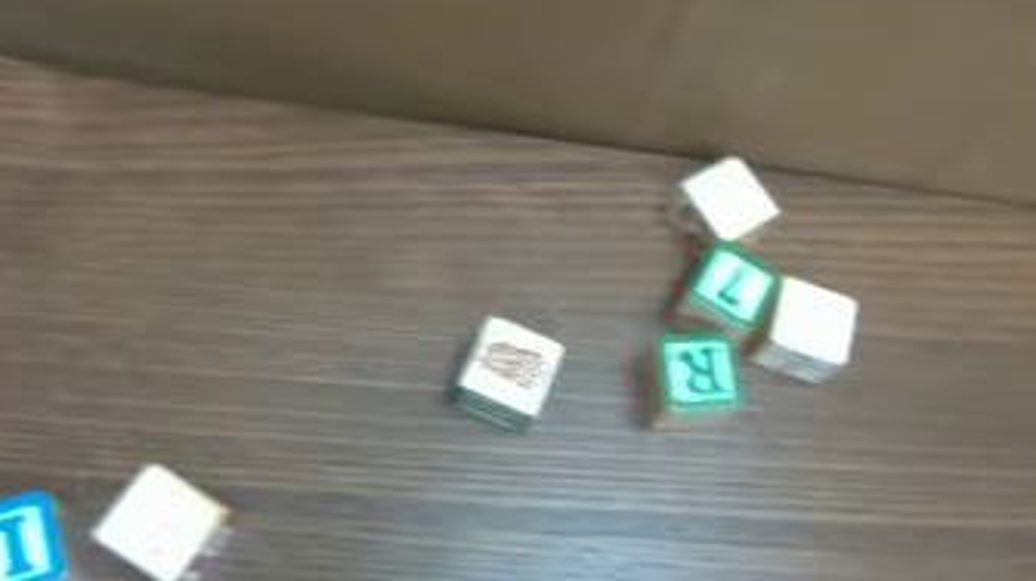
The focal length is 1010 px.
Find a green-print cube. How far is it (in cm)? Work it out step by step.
Position in the image: (734, 282)
Edges: (694, 276), (769, 314)
Span in pixels = √((769 - 694)² + (314 - 276)²) = 84 px
Actual span ≈ 3.5 cm
Distance = focal length × actual span / span in pixels = 1010 × 3.5 / 84 = 42.1 cm
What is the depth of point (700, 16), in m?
0.37
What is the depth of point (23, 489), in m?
0.35
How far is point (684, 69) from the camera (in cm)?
40.0
